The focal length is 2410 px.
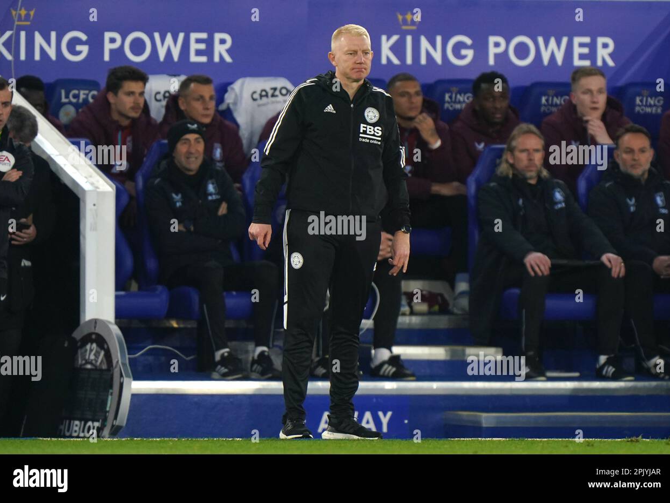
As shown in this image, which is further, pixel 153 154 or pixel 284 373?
pixel 153 154

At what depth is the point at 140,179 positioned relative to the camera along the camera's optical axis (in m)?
13.4

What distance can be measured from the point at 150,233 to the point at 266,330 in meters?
0.96

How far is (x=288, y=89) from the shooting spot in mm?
15563

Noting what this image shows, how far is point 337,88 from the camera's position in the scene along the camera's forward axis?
8867 millimetres

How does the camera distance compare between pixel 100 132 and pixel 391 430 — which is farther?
pixel 100 132

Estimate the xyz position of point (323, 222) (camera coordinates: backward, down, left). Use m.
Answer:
(-8.64, -0.10, 0.04)

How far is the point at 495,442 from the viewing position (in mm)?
9265

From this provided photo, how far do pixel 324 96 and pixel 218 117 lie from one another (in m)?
5.89

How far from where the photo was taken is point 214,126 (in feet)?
48.0

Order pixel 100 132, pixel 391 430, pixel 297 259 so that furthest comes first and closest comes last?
1. pixel 100 132
2. pixel 391 430
3. pixel 297 259

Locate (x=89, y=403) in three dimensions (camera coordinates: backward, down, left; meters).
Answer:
(-10.20, 0.64, 1.04)

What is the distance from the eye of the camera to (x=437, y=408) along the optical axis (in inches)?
476

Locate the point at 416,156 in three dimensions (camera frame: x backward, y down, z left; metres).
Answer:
(-14.40, -0.57, -0.49)

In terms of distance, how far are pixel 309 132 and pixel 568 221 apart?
527 centimetres

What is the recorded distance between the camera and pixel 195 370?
1322 centimetres

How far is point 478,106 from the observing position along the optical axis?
15.0m

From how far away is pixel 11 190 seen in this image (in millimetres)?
10743

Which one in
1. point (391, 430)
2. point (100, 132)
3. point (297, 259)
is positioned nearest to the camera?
point (297, 259)

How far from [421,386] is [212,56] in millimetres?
4564

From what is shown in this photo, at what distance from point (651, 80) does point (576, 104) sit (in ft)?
4.89

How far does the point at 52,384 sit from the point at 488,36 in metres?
6.14

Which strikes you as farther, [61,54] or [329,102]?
[61,54]
